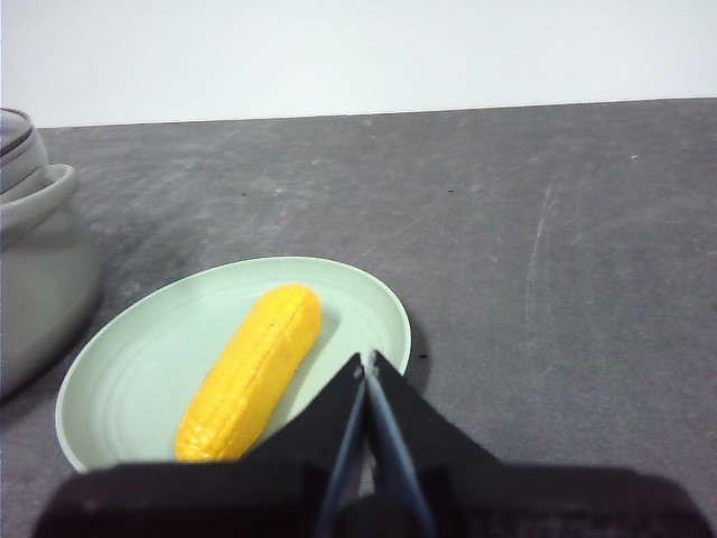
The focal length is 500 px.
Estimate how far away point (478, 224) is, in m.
0.443
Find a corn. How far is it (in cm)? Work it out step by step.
Location: (235, 400)
Opposite edges: (218, 359), (280, 395)
Size in pixels = sqrt((280 - 218)^2 + (395 - 359)^2) = 72 px
Physical size ≈ 3.9 cm
Depth = focal length * physical size / size in pixels = 500 * 3.9 / 72 = 27.1 cm
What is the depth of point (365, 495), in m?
0.083
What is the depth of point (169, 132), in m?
0.789
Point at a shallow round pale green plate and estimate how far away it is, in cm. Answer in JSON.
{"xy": [128, 389], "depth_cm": 30.4}
